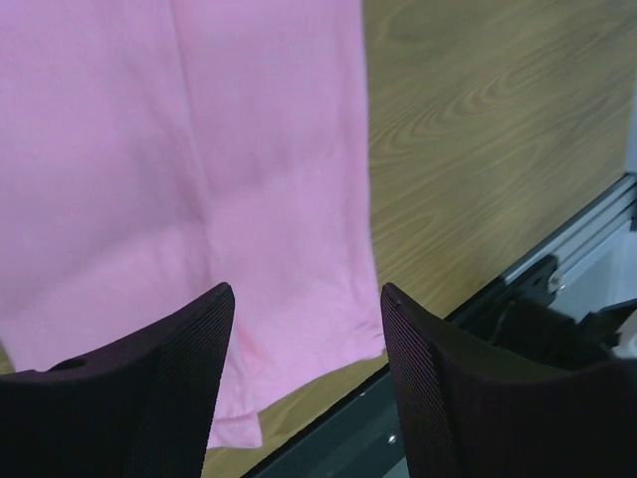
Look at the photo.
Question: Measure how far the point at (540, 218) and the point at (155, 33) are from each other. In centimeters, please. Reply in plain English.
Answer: Close to 41.0 cm.

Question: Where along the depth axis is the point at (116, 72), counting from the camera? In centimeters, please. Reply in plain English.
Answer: About 16.8 cm from the camera.

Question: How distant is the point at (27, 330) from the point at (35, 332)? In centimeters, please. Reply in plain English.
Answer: 0.3 cm or so.

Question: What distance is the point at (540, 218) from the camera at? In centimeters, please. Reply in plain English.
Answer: Estimated at 42.5 cm.

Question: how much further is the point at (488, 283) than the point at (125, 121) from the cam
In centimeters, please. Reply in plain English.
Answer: The point at (488, 283) sits 22.9 cm further back.

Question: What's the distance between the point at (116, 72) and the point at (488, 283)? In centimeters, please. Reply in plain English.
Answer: ~37.3 cm

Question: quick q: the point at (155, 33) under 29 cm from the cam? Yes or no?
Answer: yes

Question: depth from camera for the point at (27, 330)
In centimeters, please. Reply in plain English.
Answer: The depth is 18.5 cm.

